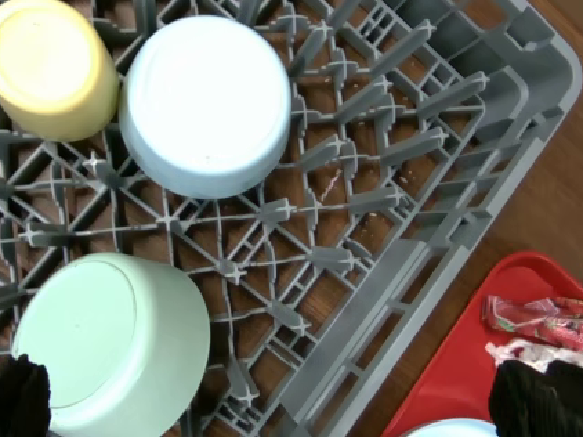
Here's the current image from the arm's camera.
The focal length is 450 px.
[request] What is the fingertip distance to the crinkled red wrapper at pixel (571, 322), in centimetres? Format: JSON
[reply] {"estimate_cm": 42.0}
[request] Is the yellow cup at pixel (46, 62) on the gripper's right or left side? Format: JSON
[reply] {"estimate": "left"}
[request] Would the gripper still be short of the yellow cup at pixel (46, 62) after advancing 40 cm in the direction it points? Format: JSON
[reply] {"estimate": false}
